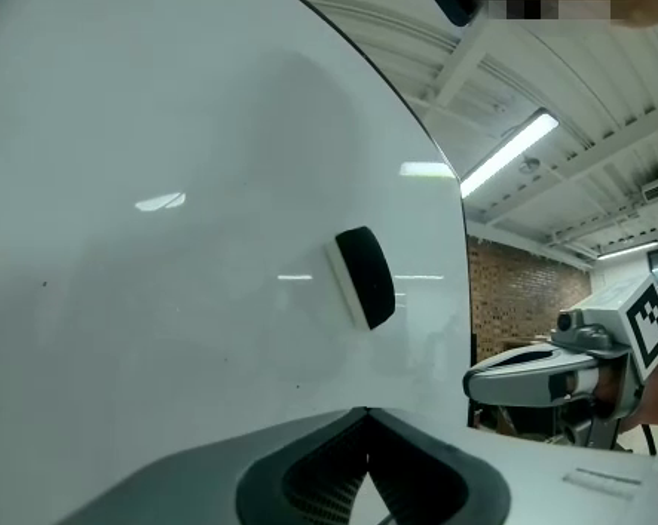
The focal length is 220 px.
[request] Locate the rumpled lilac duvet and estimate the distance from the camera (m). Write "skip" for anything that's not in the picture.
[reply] skip
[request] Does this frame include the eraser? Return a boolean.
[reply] true
